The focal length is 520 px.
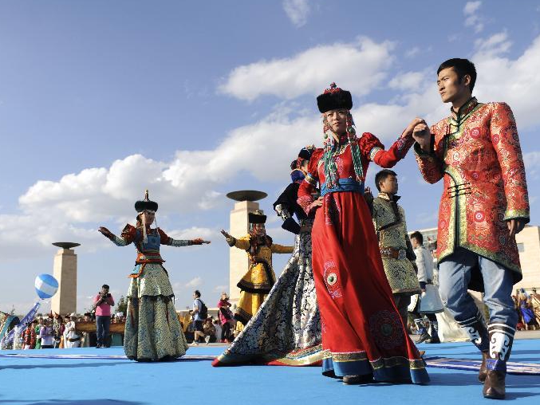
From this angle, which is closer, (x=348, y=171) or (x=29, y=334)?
(x=348, y=171)

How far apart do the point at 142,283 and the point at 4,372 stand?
7.02 ft

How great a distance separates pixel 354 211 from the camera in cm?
374

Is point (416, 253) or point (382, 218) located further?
point (416, 253)

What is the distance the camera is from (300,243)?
537cm

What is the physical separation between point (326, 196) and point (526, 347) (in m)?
5.55

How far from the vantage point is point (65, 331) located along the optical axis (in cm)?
1686

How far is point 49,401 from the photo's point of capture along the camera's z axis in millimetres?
3048

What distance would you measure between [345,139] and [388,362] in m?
1.64

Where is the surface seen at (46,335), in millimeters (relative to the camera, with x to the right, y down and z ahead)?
(-7438, 4424, 17001)

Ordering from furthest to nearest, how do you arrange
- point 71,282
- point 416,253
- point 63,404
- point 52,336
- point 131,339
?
point 71,282
point 52,336
point 416,253
point 131,339
point 63,404

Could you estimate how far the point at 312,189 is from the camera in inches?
173

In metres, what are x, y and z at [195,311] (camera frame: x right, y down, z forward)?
(-2.21, 3.25, 15.38)

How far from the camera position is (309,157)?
462cm

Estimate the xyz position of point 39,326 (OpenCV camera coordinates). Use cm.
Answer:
(-866, 466, 1916)

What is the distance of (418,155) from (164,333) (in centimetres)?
492

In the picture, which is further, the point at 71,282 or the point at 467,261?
the point at 71,282

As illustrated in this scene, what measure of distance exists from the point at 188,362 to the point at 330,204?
350 cm

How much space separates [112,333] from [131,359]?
1061cm

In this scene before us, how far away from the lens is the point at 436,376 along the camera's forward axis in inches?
152

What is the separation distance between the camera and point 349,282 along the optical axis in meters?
3.59

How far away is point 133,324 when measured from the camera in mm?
7096

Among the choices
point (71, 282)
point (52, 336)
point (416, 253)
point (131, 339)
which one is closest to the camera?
point (131, 339)
